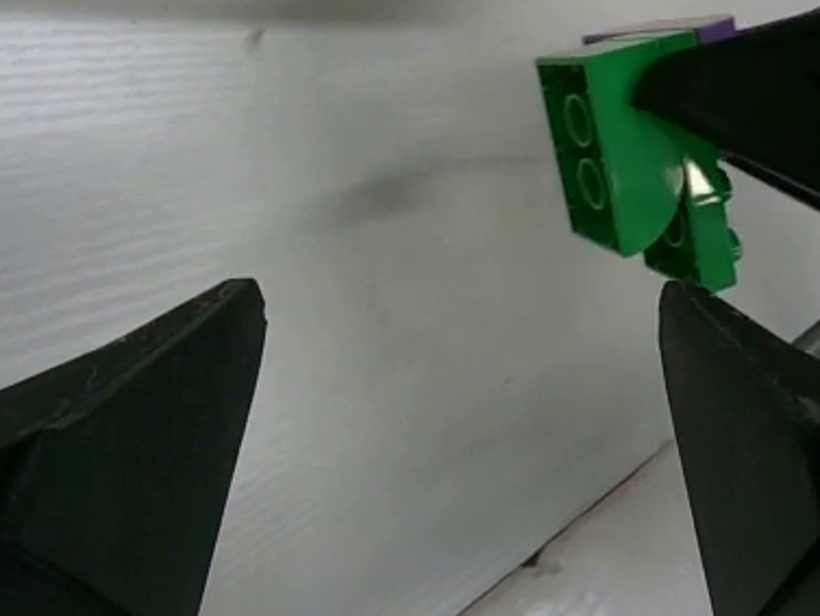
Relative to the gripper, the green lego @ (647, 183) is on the right.
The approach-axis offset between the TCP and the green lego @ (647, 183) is two inches.
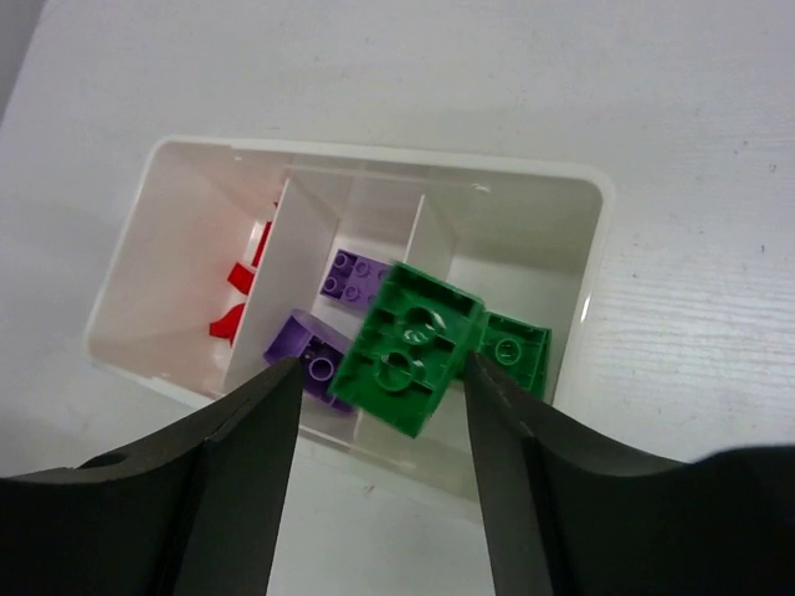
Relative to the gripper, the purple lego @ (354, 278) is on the left.
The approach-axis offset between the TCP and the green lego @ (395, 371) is one inch.
